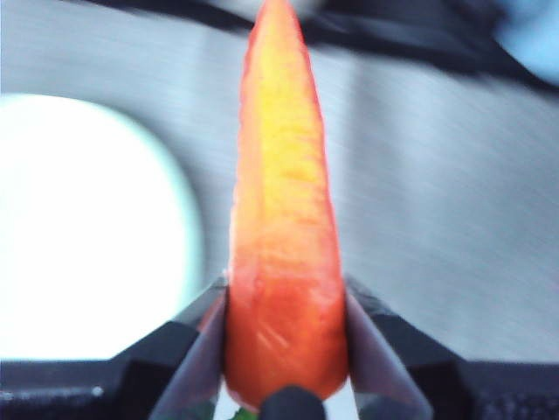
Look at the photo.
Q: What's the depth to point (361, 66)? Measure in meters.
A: That's 0.242m.
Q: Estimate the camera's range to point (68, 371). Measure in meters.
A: Point (68, 371) sits about 0.076m away.
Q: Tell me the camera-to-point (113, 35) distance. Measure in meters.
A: Estimated at 0.267m.
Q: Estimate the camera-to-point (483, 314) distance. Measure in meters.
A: About 0.203m.
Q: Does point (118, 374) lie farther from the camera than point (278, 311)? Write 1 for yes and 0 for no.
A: 0
